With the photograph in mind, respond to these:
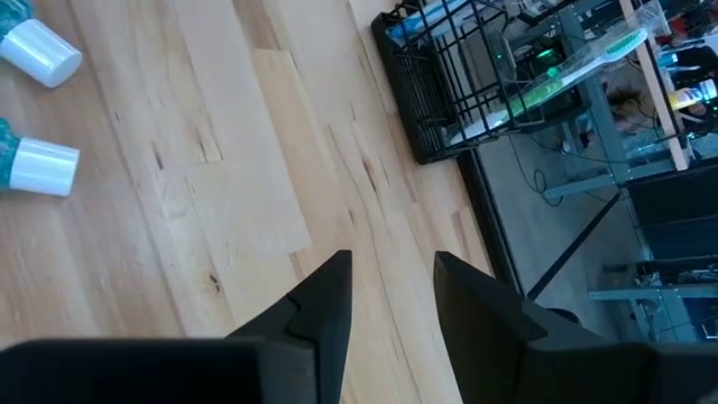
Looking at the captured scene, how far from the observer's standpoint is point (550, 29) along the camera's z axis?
105.39 inches

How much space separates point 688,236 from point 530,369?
504.2cm

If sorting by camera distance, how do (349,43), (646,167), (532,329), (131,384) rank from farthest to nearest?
(646,167), (349,43), (532,329), (131,384)

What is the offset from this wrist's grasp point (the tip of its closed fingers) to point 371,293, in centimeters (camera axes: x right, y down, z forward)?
(-0.1, 5.3, 17.8)

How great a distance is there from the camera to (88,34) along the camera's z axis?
0.195 meters

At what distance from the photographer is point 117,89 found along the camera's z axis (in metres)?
0.198

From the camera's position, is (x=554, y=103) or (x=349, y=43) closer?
(x=349, y=43)

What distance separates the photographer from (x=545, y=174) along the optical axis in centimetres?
287.3

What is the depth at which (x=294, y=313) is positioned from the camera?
0.067 meters

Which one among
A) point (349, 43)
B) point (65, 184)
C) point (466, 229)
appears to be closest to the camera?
point (65, 184)

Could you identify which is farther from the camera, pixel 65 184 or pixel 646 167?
pixel 646 167

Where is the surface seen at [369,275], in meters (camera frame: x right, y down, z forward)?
(0.008, 0.058, 0.291)

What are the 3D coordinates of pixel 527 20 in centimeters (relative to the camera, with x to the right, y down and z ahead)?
(137.7, -148.6, 296.4)

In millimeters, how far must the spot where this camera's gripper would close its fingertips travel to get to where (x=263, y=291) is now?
143

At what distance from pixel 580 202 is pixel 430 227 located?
3481 mm

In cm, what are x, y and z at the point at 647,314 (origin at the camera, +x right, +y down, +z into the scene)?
(235.5, 91.2, 295.9)

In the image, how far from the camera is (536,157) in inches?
111.52

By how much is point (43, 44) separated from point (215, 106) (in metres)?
0.088

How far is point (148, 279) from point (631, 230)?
504.6 cm

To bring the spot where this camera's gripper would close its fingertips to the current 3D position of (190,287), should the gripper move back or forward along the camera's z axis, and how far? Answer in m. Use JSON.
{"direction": "forward", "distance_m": 0.091}

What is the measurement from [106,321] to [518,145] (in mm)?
2847

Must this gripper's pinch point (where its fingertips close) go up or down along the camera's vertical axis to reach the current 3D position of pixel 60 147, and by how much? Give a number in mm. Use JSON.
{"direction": "up", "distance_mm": 43}

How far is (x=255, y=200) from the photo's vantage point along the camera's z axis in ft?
0.783

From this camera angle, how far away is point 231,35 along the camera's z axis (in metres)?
0.255

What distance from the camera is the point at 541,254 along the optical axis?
2.472m

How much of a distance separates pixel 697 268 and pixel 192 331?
384.3 cm

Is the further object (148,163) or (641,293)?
(641,293)
